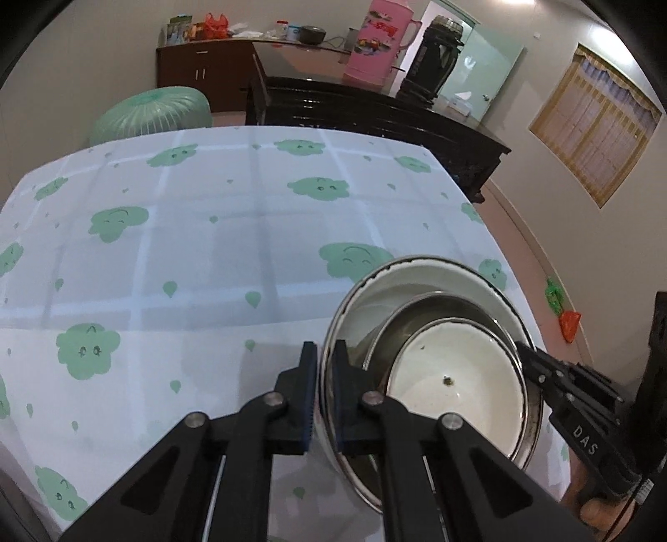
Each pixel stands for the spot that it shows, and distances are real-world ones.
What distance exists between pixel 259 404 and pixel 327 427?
39 millimetres

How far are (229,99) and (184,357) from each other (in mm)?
2443

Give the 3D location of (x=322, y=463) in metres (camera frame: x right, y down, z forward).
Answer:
(-0.002, 0.112, 0.132)

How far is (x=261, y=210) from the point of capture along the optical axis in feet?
0.730

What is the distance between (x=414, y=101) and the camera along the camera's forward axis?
0.574 meters

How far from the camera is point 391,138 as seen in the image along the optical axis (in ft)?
2.092

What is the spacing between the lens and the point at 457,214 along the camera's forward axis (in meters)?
0.305

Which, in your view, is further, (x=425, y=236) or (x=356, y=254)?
(x=425, y=236)

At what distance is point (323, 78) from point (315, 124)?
0.429 feet

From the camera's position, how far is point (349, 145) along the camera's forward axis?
330 mm

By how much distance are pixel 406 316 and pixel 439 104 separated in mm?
939

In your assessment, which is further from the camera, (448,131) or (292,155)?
(448,131)

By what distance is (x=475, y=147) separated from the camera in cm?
71.5

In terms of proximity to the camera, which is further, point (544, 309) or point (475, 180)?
point (544, 309)

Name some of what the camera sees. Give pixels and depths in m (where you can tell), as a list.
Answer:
- white bowl (463,375): 0.142 m
- pink thermos (375,42)
- large white enamel basin (434,279): 0.147 m
- steel bowl (442,309): 0.139 m
- dark wooden sideboard (375,117): 0.563 m
- green mesh food cover (154,113)

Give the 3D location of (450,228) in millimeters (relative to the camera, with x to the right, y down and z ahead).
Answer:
(152, -70, 282)

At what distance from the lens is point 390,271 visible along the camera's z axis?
13.5cm

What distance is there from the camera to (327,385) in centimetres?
10.3
